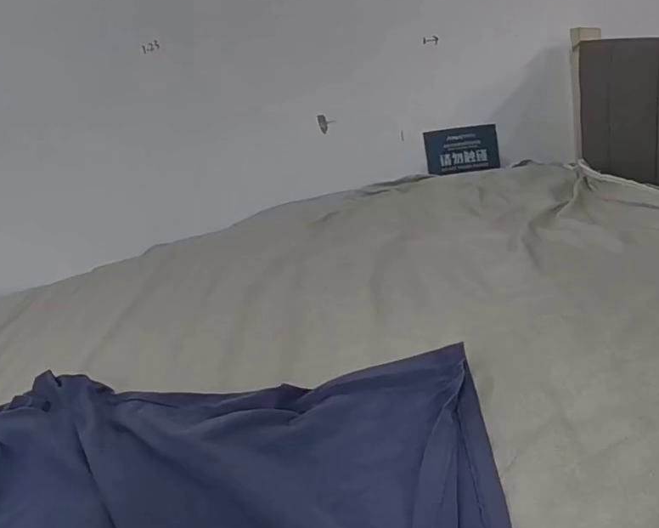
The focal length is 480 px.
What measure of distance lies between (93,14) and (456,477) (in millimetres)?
1216

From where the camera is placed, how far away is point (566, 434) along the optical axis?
0.32m

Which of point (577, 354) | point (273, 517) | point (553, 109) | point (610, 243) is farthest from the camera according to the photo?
point (553, 109)

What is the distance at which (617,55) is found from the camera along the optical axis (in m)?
0.79

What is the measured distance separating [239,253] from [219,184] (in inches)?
14.11

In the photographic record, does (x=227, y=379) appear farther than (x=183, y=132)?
No

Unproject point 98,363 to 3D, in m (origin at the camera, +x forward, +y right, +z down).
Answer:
(0.593, -0.312, 0.118)

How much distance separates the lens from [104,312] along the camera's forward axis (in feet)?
2.54

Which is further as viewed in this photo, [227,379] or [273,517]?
[227,379]

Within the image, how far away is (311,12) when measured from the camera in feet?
3.37

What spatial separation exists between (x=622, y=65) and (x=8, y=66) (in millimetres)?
1354

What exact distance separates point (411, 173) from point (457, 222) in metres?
0.42

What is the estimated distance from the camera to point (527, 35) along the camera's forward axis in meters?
1.04

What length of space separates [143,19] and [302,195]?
580 mm

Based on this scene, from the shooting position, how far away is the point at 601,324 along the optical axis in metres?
0.43

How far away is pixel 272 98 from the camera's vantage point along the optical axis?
1094 millimetres

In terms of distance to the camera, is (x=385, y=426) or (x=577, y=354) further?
(x=577, y=354)

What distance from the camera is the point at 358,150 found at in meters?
1.14

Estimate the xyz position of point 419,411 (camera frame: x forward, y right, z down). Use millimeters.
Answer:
(376, 74, 119)

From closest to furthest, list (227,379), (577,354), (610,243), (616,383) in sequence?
(616,383) < (577,354) < (227,379) < (610,243)

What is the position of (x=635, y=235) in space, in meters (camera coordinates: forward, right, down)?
(0.593, 0.421, -0.064)

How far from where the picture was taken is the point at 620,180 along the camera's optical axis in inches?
28.69

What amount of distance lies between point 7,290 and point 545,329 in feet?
4.54
